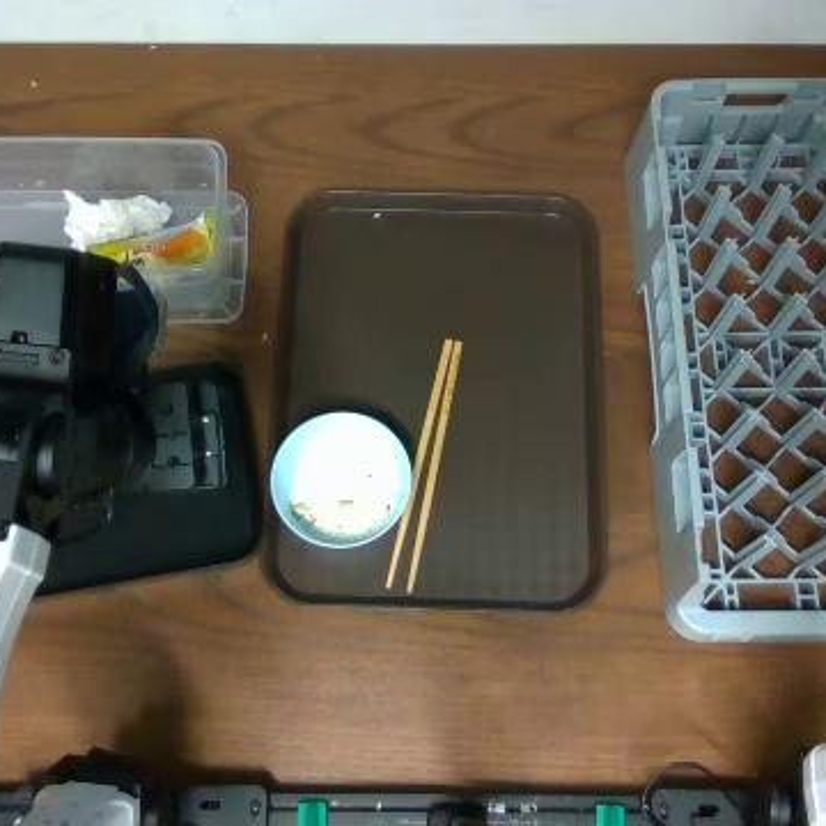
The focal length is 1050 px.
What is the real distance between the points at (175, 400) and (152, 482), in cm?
5.1
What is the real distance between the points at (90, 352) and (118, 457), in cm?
6.9
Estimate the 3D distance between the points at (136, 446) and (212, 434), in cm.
5.6
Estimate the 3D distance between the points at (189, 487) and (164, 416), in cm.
4.5
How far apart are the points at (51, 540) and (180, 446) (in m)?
0.147
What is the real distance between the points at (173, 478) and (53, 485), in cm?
16.0
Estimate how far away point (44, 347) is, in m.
0.500
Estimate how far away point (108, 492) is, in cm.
62.4
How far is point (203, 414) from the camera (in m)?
0.643
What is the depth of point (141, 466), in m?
0.612
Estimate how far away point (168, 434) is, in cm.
61.8
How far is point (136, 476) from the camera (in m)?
0.617
